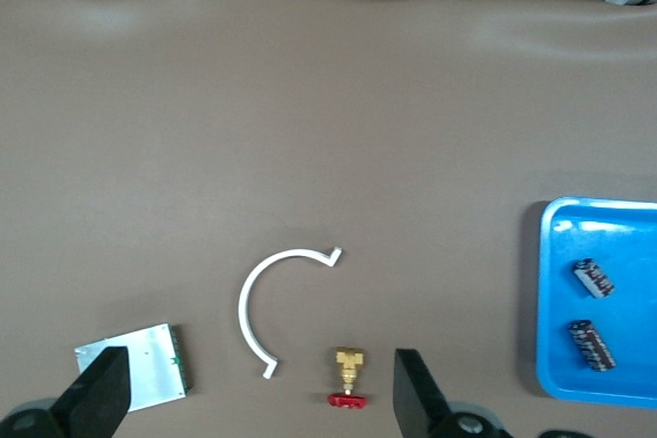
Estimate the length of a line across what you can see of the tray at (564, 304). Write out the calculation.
Real size ≈ 26.2 cm
Opposite edges: (596, 199), (596, 403)
Size in the image = 403 - 199 = 204 px
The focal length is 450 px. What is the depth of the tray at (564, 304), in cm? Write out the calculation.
Distance from the camera = focal length × real size / size in the image = 450 × 26.2 / 204 = 57.8 cm
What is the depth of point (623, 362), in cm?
59.8
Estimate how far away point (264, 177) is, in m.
0.645
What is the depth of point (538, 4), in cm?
65.3
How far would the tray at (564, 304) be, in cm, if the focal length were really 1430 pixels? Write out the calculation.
Distance from the camera = focal length × real size / size in the image = 1430 × 26.2 / 204 = 183.7 cm
